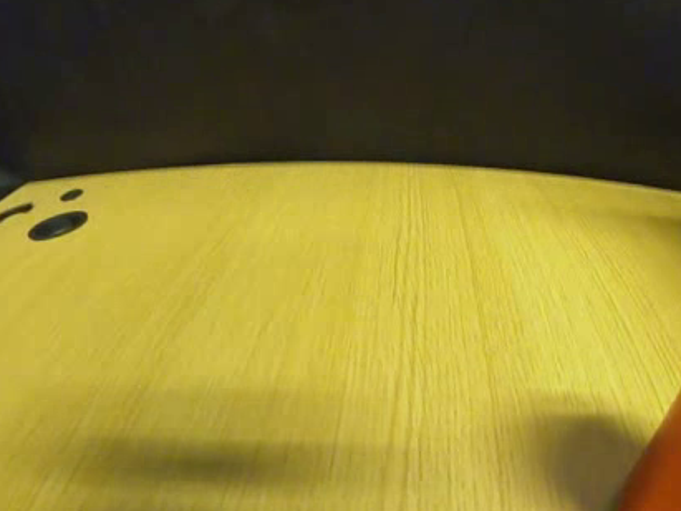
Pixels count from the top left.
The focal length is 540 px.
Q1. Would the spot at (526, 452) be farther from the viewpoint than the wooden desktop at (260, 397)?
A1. No

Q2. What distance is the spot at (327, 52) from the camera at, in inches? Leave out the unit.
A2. 14.5

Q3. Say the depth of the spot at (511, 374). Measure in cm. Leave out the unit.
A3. 22.9

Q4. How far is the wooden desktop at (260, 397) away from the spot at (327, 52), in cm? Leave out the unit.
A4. 28.6

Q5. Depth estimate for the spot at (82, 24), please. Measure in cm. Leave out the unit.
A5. 35.0

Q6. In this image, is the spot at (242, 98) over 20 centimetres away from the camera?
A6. Yes

